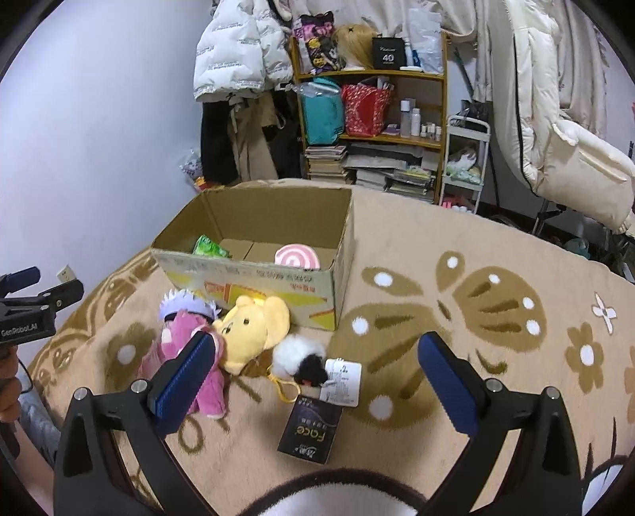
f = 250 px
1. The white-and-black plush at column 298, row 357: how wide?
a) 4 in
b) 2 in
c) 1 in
b
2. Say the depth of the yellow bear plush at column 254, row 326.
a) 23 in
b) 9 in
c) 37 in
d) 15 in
b
